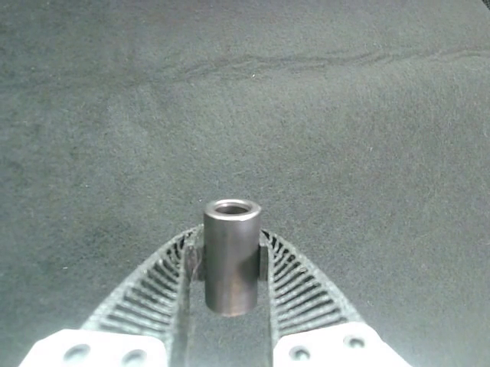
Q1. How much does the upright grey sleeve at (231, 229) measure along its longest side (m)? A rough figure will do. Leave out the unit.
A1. 0.04

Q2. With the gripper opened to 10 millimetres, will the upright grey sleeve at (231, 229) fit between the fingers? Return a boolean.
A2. False

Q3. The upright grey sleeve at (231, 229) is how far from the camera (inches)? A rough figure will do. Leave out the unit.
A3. 4

